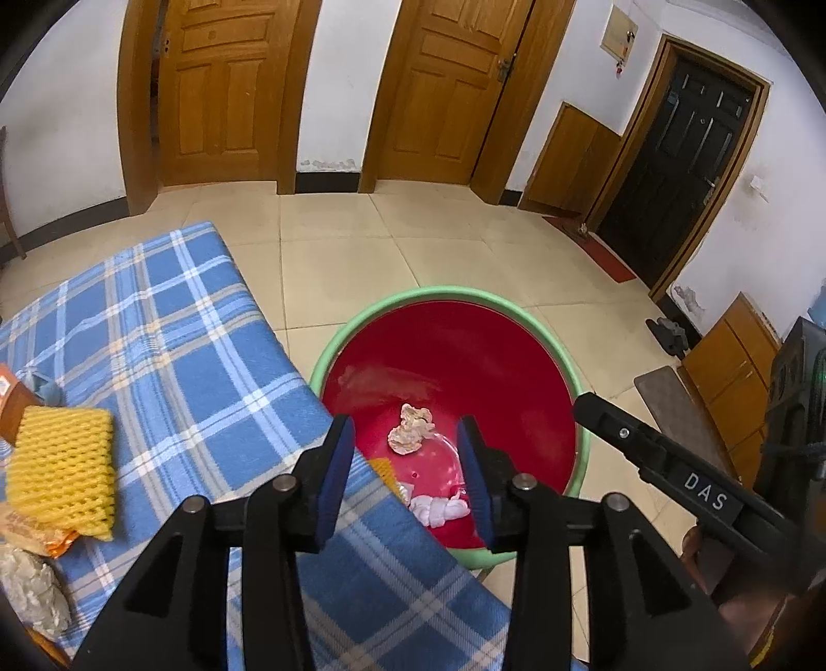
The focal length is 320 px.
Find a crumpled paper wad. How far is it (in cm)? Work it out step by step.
Pixel: (411, 436)
Edge pixels: (401, 455), (424, 408)
Size in pixels = √((424 − 401)² + (455 − 408)²) = 52 px
Real size ≈ 7.7 cm
Distance = focal length × real size / size in pixels = 320 × 7.7 / 52 = 47.4 cm
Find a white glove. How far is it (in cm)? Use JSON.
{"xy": [439, 511], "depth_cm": 36.9}
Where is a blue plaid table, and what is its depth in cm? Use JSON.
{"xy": [171, 362], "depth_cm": 17.4}
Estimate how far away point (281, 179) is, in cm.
141.4
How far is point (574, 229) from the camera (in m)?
2.115
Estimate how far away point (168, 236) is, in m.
0.259
